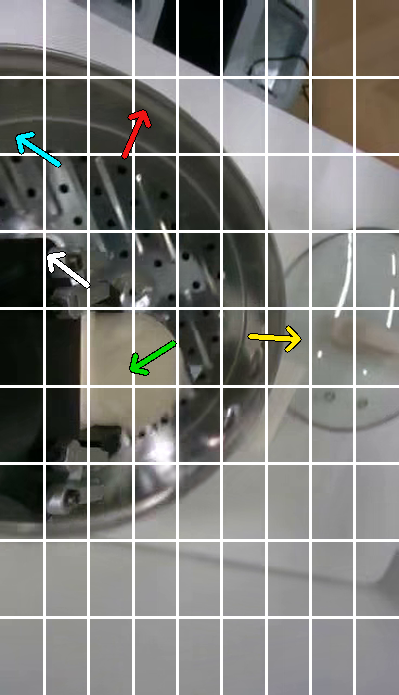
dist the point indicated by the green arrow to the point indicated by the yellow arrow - 32 cm
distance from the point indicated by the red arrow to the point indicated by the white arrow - 13 cm
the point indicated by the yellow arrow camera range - 48 cm
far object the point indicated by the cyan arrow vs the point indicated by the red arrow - The point indicated by the cyan arrow
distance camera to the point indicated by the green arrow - 22 cm
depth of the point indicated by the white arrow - 14 cm
